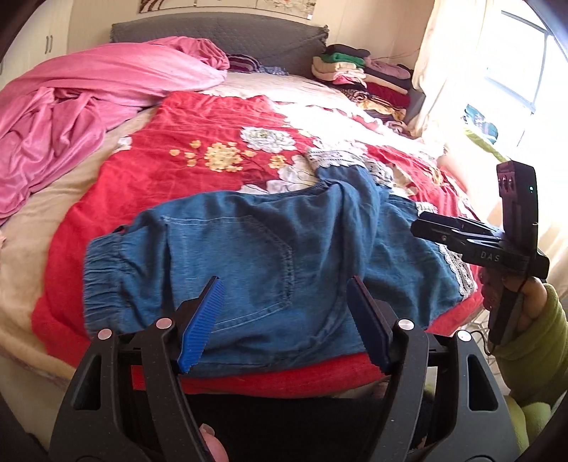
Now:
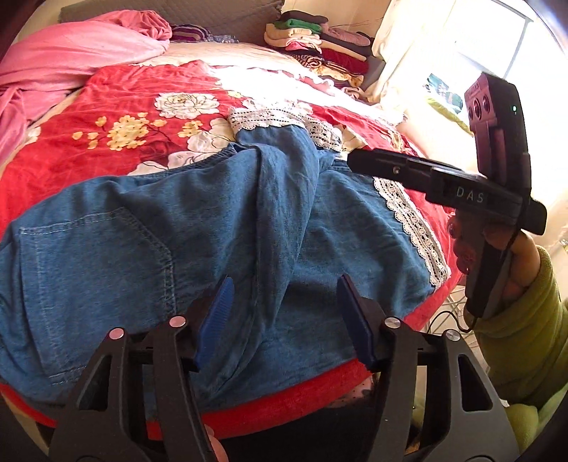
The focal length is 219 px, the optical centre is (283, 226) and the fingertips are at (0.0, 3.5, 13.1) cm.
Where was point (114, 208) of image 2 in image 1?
[242, 215]
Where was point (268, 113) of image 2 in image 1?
[337, 154]
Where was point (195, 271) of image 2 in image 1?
[308, 262]
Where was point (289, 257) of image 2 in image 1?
[364, 260]
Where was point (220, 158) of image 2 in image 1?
[318, 190]
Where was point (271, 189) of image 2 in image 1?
[352, 213]
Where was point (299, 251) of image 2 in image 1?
[369, 258]
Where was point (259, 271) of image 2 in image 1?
[346, 267]
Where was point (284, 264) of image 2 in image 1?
[362, 265]
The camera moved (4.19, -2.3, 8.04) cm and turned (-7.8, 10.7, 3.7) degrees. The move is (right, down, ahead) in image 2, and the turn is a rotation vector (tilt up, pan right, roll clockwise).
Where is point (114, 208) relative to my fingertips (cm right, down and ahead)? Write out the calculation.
In image 1: (242, 215)
Lens distortion: too large to triangulate
Depth ≈ 12.3 cm
Right of the camera ≈ -12.2 cm
Down from the camera ≈ -1.3 cm
From the fingertips = (right, down, depth) - fingertips = (-12.2, -1.3, 12.3) - (0.0, 3.5, 13.1) = (-12.2, -4.8, -0.8) cm
Between the fingers? no
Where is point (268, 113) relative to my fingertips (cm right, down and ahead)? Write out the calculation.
In image 1: (337, 154)
Lens distortion: too large to triangulate
Depth ≈ 29.3 cm
Right of the camera ≈ -2.2 cm
Down from the camera ≈ -16.7 cm
From the fingertips = (right, down, depth) - fingertips = (-2.2, -16.7, 29.3) - (0.0, 3.5, 13.1) = (-2.2, -20.2, 16.2) cm
Between the fingers? no
